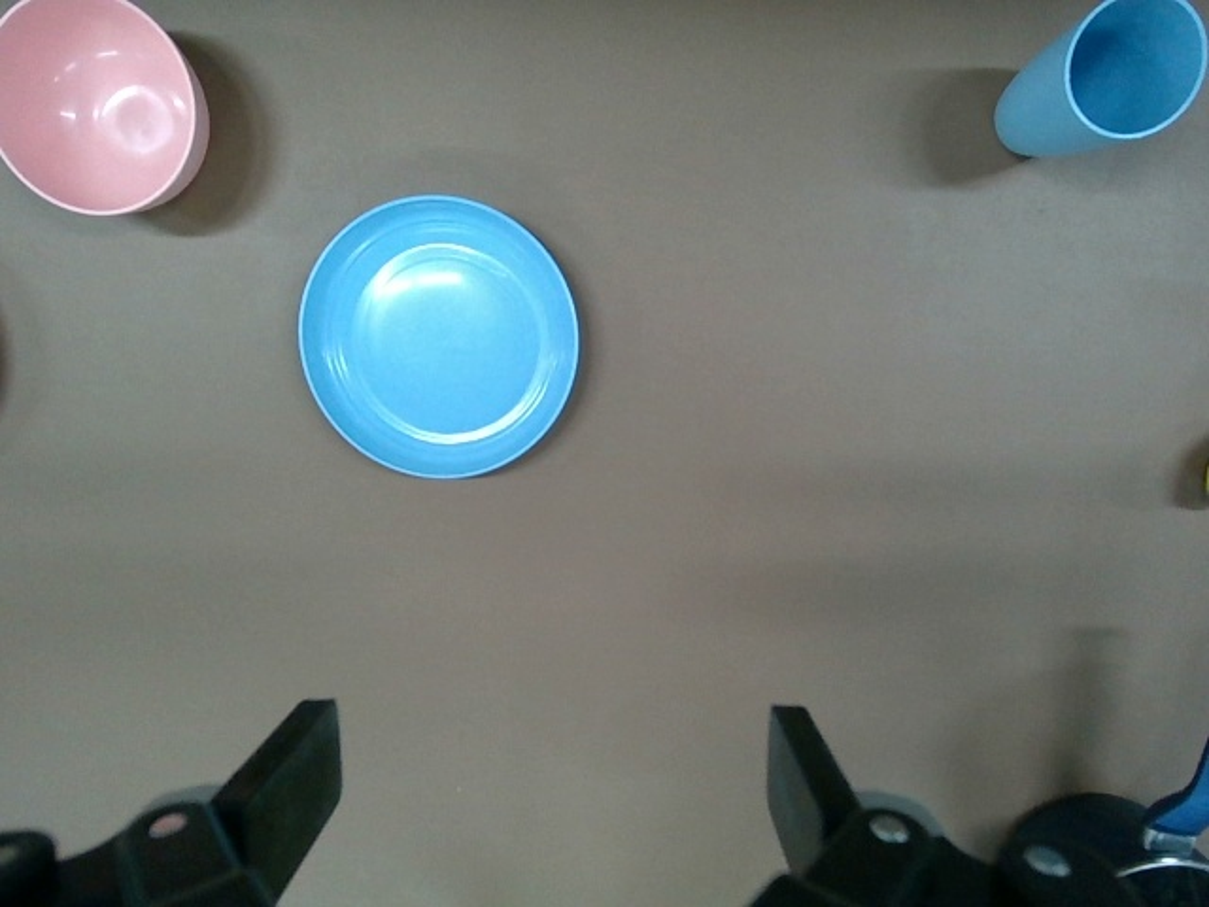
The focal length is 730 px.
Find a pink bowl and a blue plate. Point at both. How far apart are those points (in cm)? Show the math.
Pink bowl: pixel (102, 102), depth ≈ 50.4 cm
Blue plate: pixel (439, 331), depth ≈ 53.7 cm
Difference in the image plane ≈ 27.5 cm
Depth difference = 53.7 - 50.4 = 3.3 cm
Distance = √(difference in the image plane² + depth difference²) = √(27.5² + 3.3²) = 27.7 cm
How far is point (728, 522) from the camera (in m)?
0.564
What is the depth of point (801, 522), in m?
0.563
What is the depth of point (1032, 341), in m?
0.537
